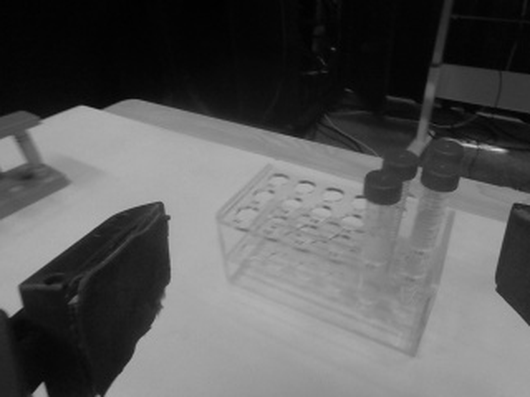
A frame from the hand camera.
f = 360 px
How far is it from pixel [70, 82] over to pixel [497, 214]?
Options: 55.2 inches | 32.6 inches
55.2 inches
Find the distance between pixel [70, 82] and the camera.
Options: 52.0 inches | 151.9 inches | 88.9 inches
52.0 inches
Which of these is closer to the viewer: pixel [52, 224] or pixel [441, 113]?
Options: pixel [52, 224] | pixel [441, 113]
pixel [52, 224]
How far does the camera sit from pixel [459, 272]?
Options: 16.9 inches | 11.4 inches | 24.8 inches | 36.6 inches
11.4 inches
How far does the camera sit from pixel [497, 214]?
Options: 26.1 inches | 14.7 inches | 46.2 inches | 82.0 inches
14.7 inches
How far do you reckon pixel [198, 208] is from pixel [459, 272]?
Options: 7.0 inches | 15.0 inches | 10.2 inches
10.2 inches
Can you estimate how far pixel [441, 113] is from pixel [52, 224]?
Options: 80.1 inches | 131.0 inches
80.1 inches
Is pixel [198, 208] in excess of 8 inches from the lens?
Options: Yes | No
Yes
